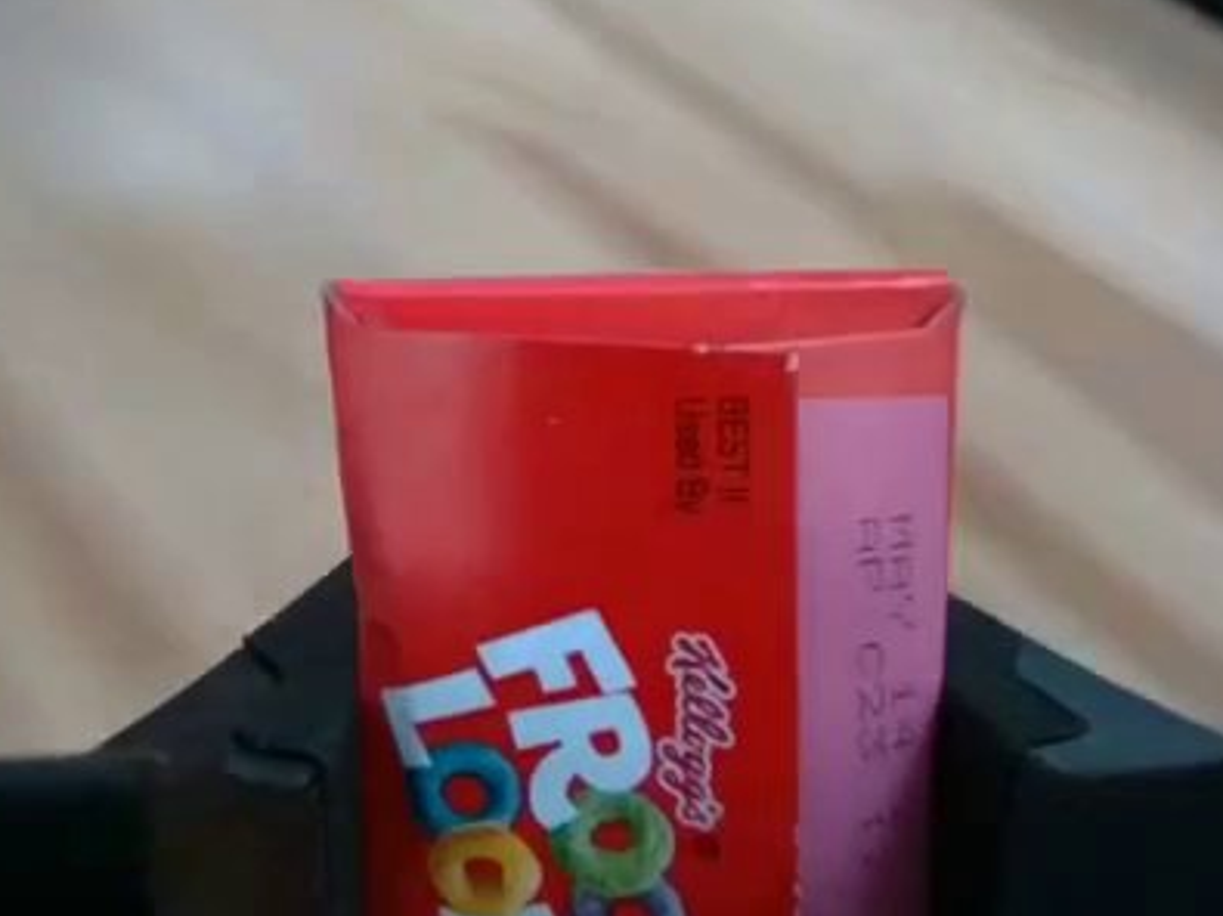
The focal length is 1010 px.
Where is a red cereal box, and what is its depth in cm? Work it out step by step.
Position in the image: (642, 611)
Endpoints: (360, 609), (945, 609)
Span in the image = 945 - 360 = 585 px
Actual span ~ 4.1 cm
Depth = focal length * actual span / span in the image = 1010 * 4.1 / 585 = 7.1 cm
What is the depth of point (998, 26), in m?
0.28
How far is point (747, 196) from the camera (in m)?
0.29
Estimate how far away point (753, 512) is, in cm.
6.4
